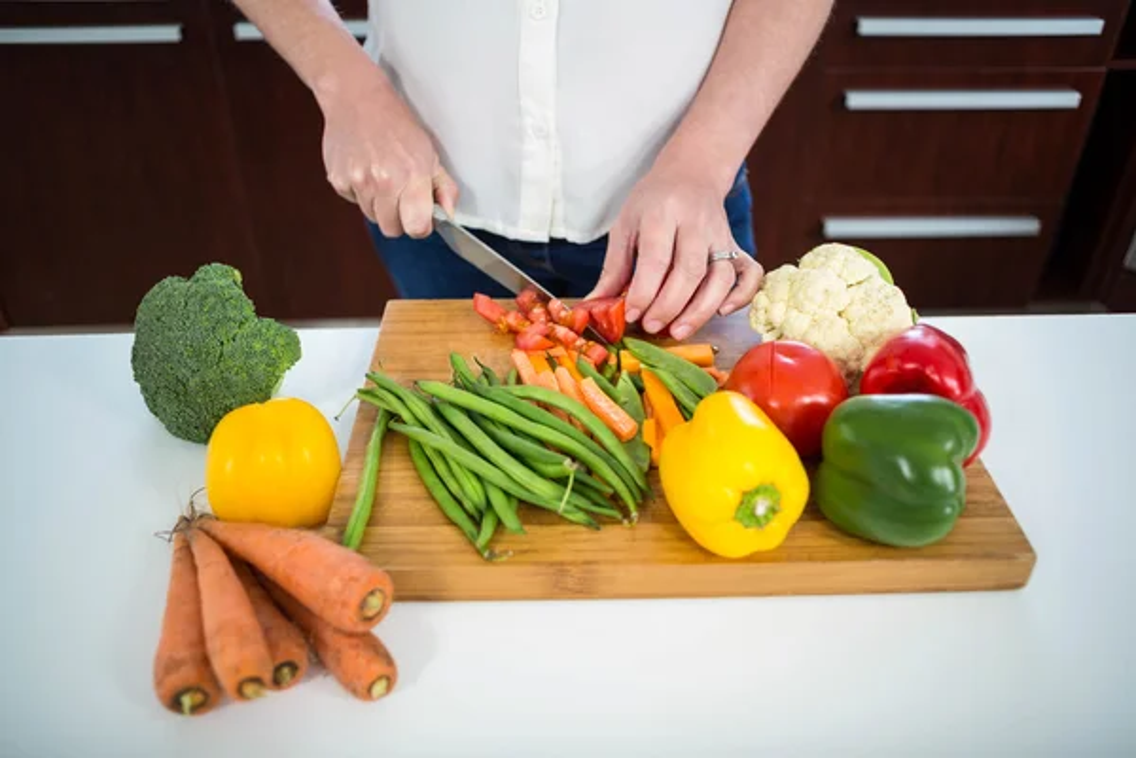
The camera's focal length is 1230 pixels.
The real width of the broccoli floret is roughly 115 mm.
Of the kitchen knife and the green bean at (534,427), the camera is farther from the kitchen knife.
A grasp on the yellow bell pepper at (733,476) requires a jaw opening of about 90 mm.
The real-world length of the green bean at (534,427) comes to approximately 158 mm.
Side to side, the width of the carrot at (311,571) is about 36 mm.
